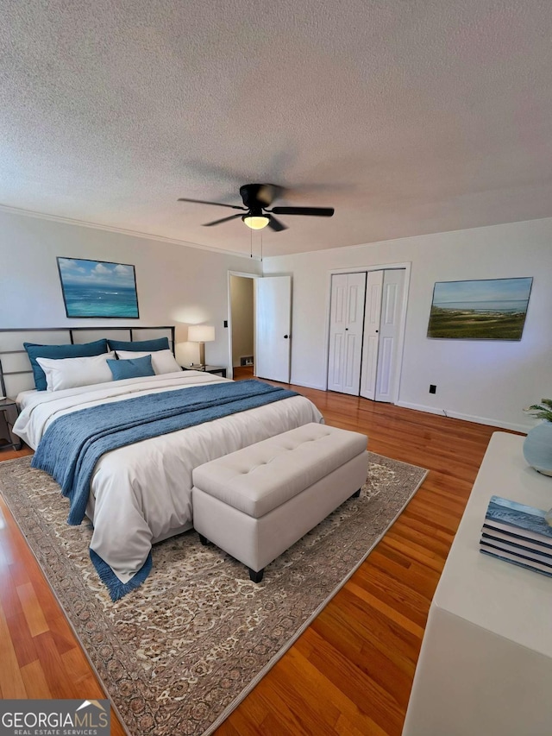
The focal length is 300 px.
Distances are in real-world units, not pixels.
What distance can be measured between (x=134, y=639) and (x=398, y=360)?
4.23 meters

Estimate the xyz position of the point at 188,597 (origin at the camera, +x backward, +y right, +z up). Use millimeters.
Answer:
(-1510, -436, -1143)

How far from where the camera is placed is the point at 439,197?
2.75 metres

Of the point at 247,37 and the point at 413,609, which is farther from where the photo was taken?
the point at 413,609

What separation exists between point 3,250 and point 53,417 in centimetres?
209

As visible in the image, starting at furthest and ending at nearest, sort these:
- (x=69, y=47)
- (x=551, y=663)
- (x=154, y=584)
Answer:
1. (x=154, y=584)
2. (x=69, y=47)
3. (x=551, y=663)

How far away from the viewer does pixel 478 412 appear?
3908mm

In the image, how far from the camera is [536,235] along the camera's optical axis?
334cm

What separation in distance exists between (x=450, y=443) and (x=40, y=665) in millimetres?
3559

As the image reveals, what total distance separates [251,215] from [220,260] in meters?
2.81

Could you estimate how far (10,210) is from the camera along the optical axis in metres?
3.14

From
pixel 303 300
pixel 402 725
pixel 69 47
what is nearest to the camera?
pixel 402 725

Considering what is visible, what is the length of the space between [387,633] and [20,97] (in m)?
3.12

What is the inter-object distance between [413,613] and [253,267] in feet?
18.1

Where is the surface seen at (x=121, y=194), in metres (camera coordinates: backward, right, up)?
(-2.79, -1.42, 1.59)

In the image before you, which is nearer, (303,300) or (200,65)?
(200,65)

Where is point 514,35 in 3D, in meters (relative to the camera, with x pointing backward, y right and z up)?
(-1.17, 0.92, 1.28)

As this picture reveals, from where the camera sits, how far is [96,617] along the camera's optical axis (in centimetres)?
140

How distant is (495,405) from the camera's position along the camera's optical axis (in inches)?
149

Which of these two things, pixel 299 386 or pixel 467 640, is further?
pixel 299 386

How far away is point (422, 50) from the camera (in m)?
1.24

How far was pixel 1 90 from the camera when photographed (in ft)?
4.82

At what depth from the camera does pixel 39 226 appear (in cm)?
335
